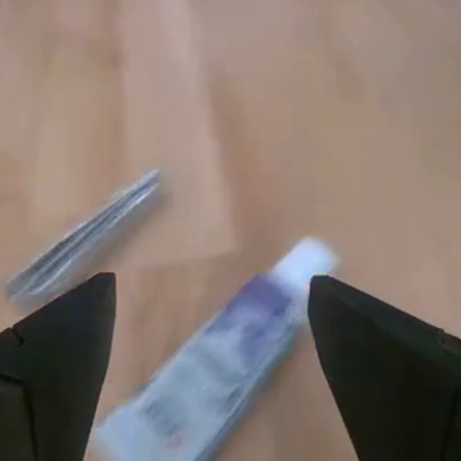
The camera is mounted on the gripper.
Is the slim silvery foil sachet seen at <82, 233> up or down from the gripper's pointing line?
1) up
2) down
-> 2
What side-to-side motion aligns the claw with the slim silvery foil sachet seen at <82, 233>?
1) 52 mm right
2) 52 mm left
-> 2
